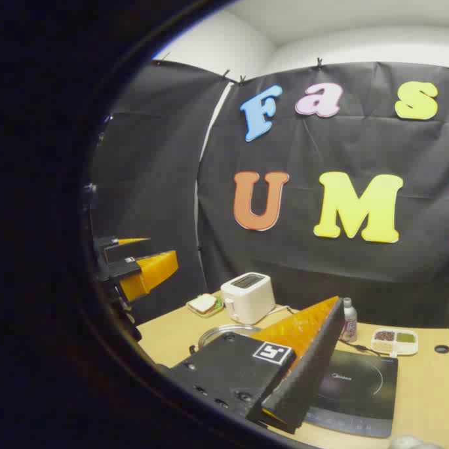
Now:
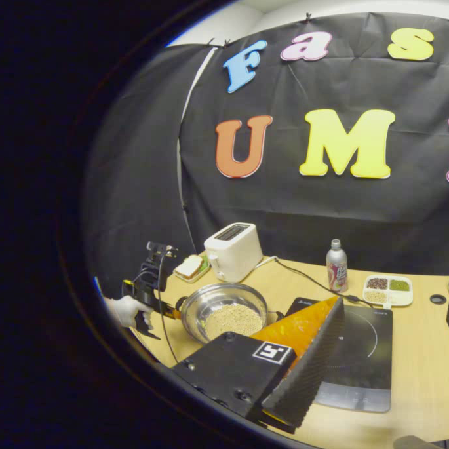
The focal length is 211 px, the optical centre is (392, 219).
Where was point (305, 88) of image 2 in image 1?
[319, 147]
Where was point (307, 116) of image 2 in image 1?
[321, 177]
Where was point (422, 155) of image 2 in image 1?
[428, 220]
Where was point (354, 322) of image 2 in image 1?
[362, 366]
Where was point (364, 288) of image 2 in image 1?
[372, 340]
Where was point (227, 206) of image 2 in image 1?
[243, 256]
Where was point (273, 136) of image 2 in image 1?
[289, 194]
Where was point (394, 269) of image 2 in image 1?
[401, 323]
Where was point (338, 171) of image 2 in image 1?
[350, 234]
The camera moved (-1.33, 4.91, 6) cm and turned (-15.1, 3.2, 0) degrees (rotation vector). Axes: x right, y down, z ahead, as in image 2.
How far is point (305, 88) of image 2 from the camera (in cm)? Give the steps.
Match in image 1: (319, 147)
Lens distortion: too large to triangulate
Depth ~ 64.7 cm
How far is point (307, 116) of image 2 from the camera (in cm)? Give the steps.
Match in image 1: (321, 177)
Lens distortion: too large to triangulate
Depth ~ 68.2 cm
